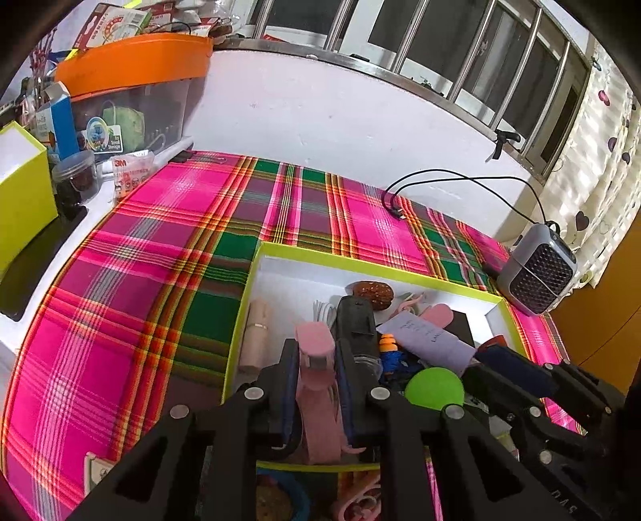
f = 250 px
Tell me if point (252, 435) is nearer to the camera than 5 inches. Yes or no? Yes.
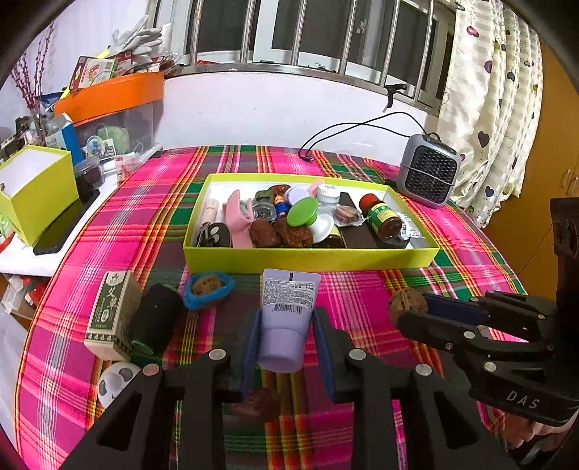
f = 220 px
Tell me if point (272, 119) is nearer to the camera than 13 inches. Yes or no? No.
